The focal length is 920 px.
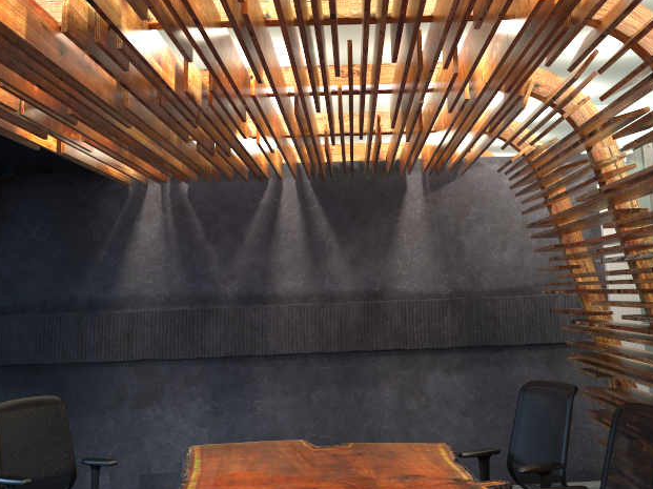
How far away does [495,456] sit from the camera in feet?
29.6

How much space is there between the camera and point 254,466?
20.2 ft

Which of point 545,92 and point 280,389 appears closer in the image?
point 545,92

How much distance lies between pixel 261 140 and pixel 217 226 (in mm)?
2424

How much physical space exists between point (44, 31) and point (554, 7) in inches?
88.7

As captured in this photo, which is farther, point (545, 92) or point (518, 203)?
point (518, 203)

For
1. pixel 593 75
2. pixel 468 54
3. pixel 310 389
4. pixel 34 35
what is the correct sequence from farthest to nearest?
pixel 310 389 > pixel 593 75 > pixel 468 54 > pixel 34 35

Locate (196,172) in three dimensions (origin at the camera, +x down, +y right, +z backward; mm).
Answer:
(-636, -1161, -8349)

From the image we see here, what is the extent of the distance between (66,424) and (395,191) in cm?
379

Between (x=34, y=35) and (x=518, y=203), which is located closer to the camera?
(x=34, y=35)

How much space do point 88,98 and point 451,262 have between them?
4843mm

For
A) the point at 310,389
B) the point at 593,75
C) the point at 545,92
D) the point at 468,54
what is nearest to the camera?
the point at 468,54

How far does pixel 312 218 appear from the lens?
9.19m

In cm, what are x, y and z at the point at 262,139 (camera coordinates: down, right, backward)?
(-79, -49, -701)

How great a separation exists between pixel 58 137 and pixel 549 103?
331cm

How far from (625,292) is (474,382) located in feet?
12.2

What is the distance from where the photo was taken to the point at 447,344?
9069 millimetres

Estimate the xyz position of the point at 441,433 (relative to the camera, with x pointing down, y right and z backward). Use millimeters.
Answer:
(1711, 1072, -9059)

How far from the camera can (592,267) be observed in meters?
7.45

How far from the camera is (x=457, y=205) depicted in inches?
360

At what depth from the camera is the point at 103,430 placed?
915cm

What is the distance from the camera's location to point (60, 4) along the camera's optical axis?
4.30m

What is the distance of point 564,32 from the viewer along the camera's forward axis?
3.97 meters
